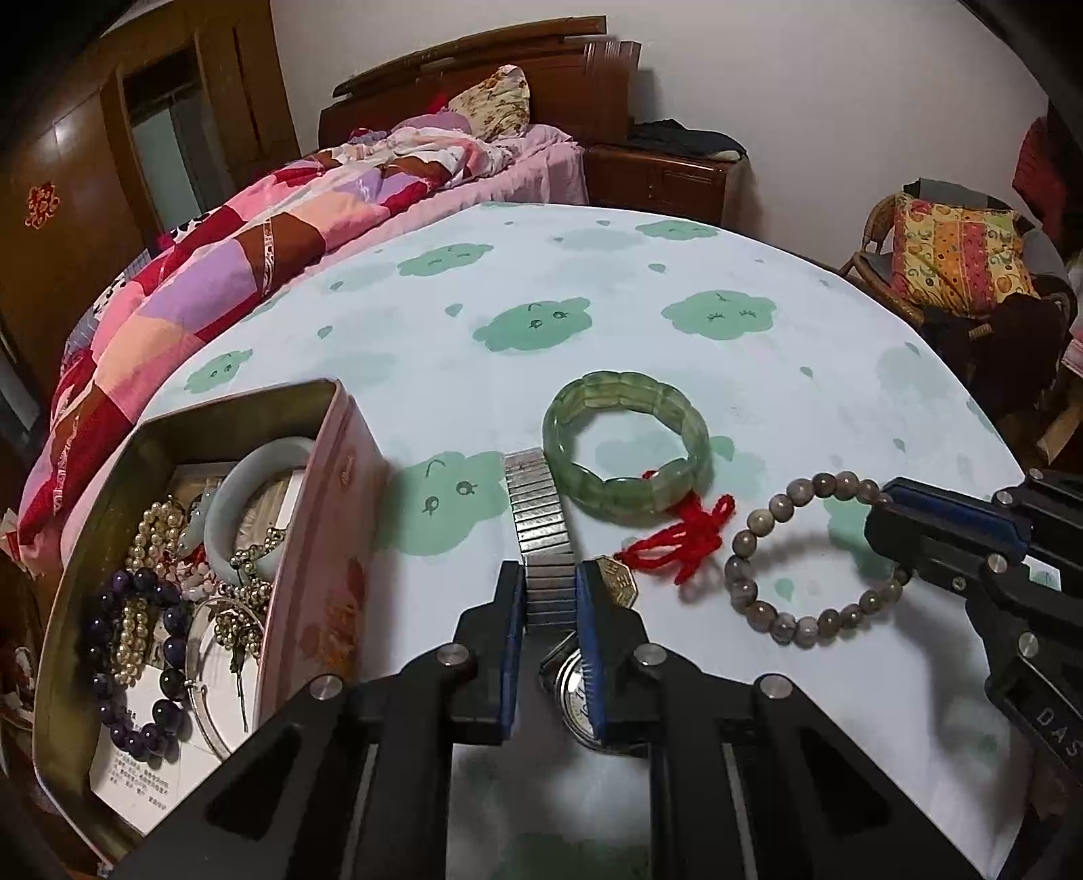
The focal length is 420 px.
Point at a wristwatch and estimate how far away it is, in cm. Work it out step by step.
Pixel: (540, 535)
Edge pixels: (519, 545), (569, 538)
Span in pixels = √((569 - 519)² + (545 - 538)²) = 50 px
Physical span ≈ 1.5 cm
Distance from the camera = focal length × physical span / span in pixels = 420 × 1.5 / 50 = 12.6 cm
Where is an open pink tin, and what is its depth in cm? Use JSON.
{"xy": [325, 542], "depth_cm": 11.3}
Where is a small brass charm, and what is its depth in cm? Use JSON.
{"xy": [620, 579], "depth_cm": 13.0}
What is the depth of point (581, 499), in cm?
14.6
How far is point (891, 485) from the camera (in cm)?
10.2
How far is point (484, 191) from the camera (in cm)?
97.6
